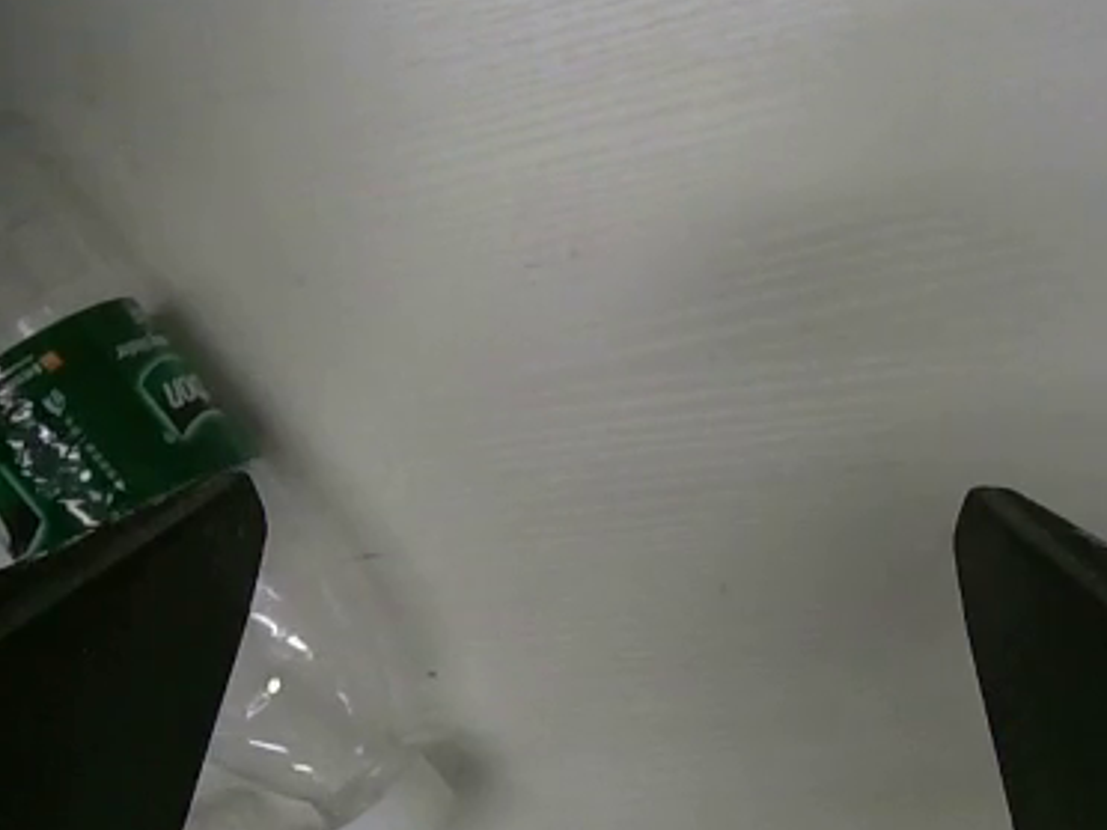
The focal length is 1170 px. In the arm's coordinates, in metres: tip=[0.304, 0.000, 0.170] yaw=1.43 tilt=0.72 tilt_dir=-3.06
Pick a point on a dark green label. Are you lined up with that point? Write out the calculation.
Dark green label: pixel (90, 420)
Spot straight below the gripper: (748, 336)
Gap right in the picture ≈ -0.154 m
Gap up in the picture ≈ -0.019 m
Picture right, in the arm's axes = (cos(yaw), sin(yaw)) = (cos(1.43), sin(1.43)) = (0.140, 0.990)
Picture up, in the arm's axes = (-sin(yaw), cos(yaw)) = (-0.990, 0.140)
Move = gap right × picture right + gap up × picture up = -0.154 × (0.140, 0.990) + (-0.019) × (-0.990, 0.140) = (-0.003, -0.155) m
Goal = tip + move = (0.304, 0.000) + (-0.003, -0.155) = (0.301, -0.155) m
Length of the move = √((-0.003)² + (-0.155)²) = 0.155 m
Lined up (within 0.02 m)? 0.155 ≥ 0.02, so no
